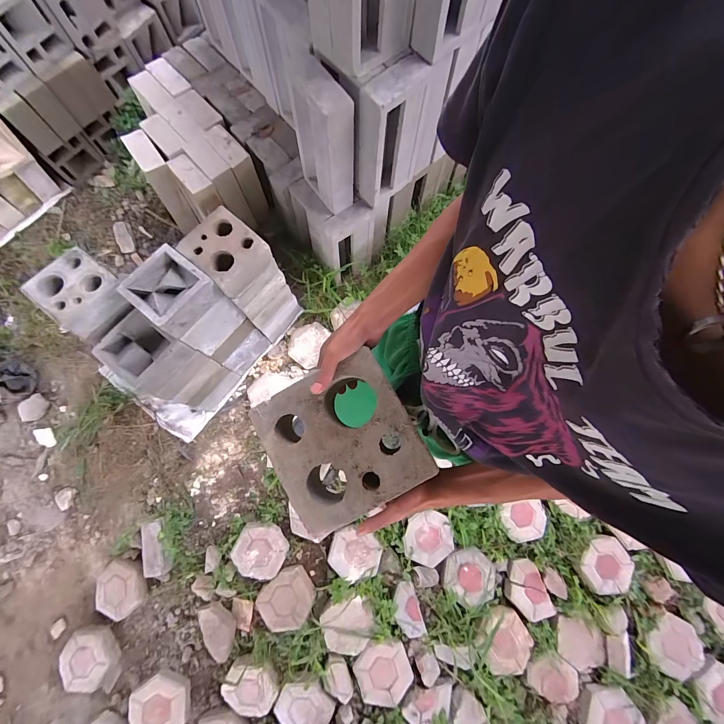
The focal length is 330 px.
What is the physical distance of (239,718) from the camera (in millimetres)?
1234

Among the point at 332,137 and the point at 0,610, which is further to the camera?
the point at 0,610

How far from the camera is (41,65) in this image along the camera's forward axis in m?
1.252

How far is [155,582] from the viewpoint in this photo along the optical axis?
1305mm

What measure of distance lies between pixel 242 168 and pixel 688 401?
154.3cm

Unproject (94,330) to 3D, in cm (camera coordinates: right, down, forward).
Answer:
(-78.7, -9.3, 98.3)

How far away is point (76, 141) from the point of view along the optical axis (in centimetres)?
147.3

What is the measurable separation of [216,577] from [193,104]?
1.850 m

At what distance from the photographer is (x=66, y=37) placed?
1.264 metres

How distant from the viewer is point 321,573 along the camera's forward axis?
1.276m

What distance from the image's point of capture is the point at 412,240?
4.845 ft

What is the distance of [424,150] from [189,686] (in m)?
2.139

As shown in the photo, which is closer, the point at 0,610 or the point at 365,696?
the point at 365,696

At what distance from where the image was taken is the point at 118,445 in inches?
55.16

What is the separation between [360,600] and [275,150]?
175.5 cm

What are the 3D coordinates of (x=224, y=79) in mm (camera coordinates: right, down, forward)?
(-559, -1144, 1354)

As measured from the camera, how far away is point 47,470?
141.7 cm

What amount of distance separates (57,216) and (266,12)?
4.298ft

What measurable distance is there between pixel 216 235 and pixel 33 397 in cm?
117.6

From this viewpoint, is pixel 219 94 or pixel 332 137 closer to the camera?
pixel 332 137

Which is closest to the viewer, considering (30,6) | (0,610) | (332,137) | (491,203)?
(491,203)

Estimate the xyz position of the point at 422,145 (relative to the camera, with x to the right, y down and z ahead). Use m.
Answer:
(0.214, -0.766, 1.184)

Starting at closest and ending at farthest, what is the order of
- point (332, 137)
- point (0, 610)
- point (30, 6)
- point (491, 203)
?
point (491, 203) < point (332, 137) < point (30, 6) < point (0, 610)
